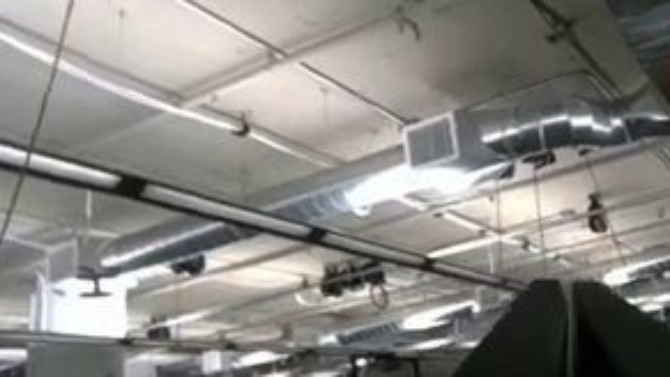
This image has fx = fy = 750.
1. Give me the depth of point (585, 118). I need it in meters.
about 3.505 meters
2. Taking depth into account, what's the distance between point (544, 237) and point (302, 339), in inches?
about 67.2 inches
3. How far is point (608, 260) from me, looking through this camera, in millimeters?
about 4583 millimeters
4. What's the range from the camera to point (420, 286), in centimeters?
about 496.2 centimeters
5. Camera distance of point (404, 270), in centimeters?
about 497.7 centimeters
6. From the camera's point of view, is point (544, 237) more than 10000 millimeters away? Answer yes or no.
no
